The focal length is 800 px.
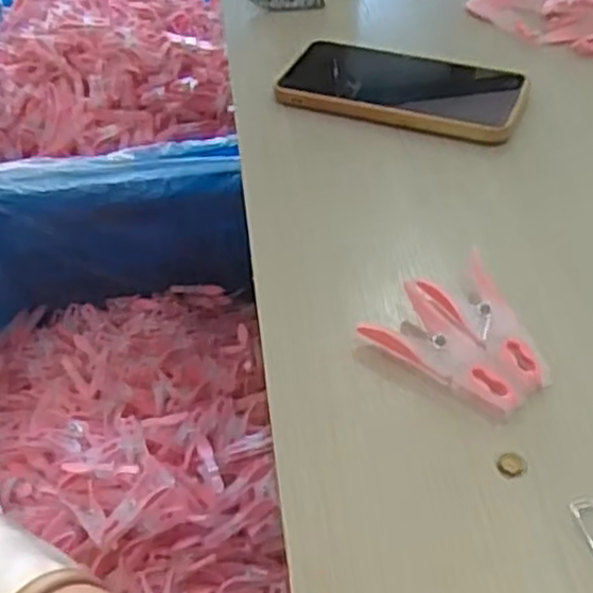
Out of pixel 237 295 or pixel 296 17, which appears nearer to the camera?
pixel 296 17

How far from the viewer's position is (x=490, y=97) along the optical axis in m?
0.55

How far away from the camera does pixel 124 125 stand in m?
1.12

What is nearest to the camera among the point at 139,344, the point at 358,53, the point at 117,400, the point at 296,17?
the point at 358,53

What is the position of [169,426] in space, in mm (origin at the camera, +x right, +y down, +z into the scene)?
(-138, 142, 888)

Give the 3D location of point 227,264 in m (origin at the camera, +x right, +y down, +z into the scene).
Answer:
(-0.094, -0.044, 1.104)

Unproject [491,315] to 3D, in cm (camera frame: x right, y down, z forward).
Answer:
(8.9, 0.9, 36.2)

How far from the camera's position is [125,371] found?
97.6cm

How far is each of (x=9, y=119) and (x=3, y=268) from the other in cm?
25.0

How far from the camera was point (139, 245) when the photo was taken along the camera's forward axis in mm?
1082

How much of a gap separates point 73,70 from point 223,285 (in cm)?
41.2

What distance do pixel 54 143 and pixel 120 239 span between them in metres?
0.21

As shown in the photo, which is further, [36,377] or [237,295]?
[237,295]

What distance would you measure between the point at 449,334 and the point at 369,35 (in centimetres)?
28.8

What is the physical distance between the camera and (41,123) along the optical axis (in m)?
1.16

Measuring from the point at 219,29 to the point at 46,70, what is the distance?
28.1cm

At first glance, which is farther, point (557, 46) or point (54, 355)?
point (54, 355)

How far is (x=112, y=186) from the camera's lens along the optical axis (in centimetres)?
102.5

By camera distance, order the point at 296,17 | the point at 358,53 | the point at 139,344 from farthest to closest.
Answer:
1. the point at 139,344
2. the point at 296,17
3. the point at 358,53

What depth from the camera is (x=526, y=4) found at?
23.30 inches

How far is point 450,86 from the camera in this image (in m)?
0.55

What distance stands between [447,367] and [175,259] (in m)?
0.78

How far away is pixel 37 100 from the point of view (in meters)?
1.17
